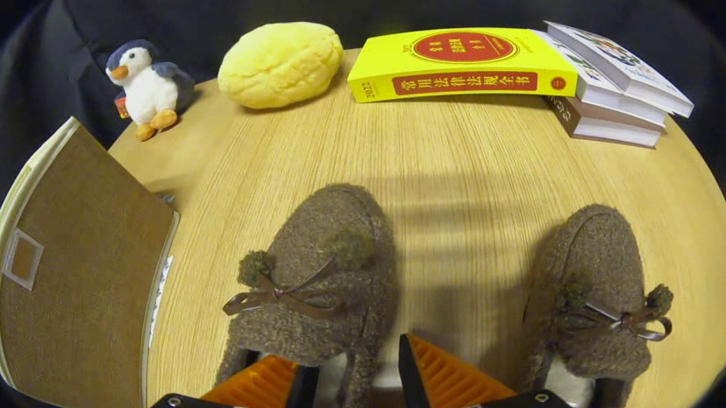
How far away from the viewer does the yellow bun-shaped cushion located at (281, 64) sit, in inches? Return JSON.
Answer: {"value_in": 11.4}
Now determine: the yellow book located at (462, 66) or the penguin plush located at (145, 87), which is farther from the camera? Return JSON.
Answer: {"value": "penguin plush"}
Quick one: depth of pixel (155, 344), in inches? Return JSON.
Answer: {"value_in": 7.4}
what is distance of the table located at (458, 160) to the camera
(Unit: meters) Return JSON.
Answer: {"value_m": 0.255}
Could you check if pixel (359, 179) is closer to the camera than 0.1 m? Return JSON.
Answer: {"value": false}
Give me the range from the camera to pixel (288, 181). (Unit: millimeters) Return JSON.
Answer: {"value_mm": 274}
